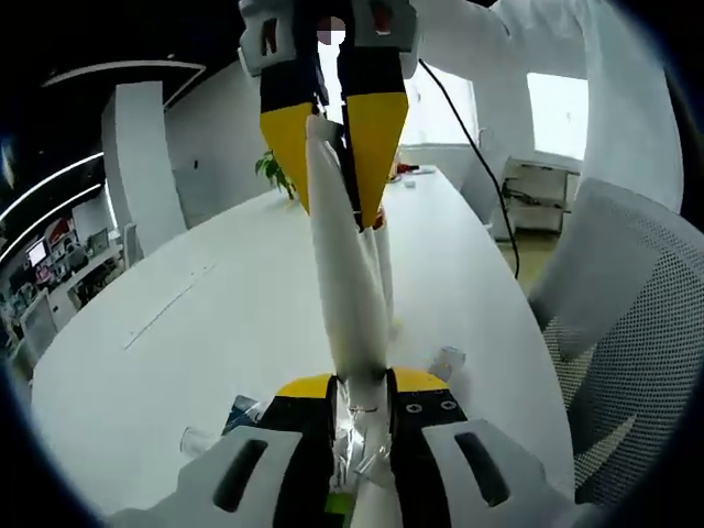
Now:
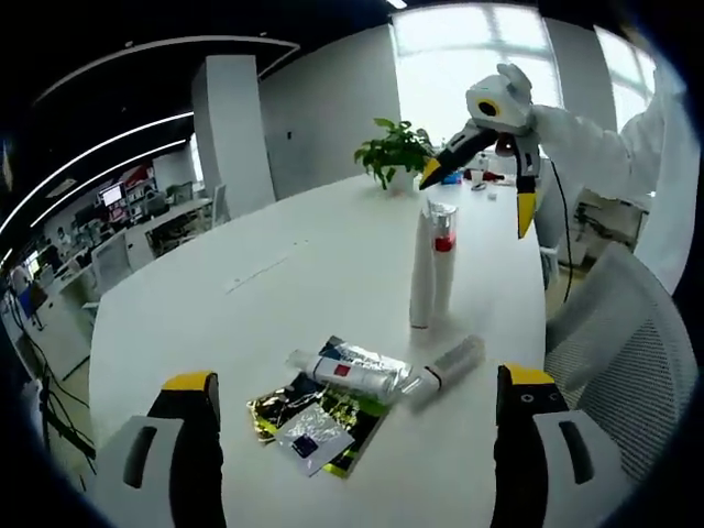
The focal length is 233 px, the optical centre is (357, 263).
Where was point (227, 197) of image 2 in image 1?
[138, 238]
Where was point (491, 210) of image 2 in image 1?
[411, 197]
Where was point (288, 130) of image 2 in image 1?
[195, 159]
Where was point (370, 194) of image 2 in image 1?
[277, 207]
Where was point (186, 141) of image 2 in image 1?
[101, 185]
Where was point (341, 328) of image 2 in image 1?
[250, 379]
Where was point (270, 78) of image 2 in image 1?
[176, 105]
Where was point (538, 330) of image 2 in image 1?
[520, 310]
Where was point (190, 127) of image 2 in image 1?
[102, 168]
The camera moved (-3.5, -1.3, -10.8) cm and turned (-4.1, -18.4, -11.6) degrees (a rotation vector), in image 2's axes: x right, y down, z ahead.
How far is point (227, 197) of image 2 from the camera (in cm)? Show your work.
Match in image 1: (138, 238)
Lens distortion: too large to triangulate
Depth by eye ≈ 251.2 cm
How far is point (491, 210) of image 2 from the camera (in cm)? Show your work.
Match in image 1: (411, 197)
Lens distortion: too large to triangulate
Depth by eye ≈ 74.4 cm
